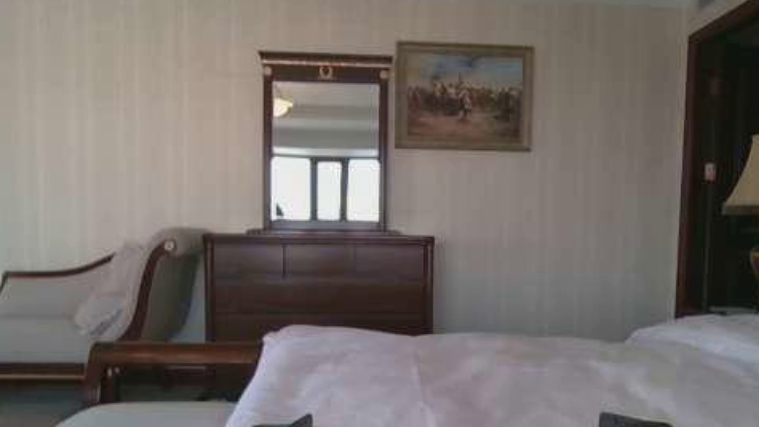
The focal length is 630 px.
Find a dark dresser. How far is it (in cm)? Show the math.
Position in the image: (269, 280)
Edges: (206, 285), (432, 285)
Apparent size = 432 - 206 = 226 px
Real size: about 111.6 cm
Distance from the camera = focal length * real size / apparent size = 630 * 111.6 / 226 = 311.1 cm
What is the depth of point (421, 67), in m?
3.584
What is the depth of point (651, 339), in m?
1.900
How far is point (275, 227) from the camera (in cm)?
354.2
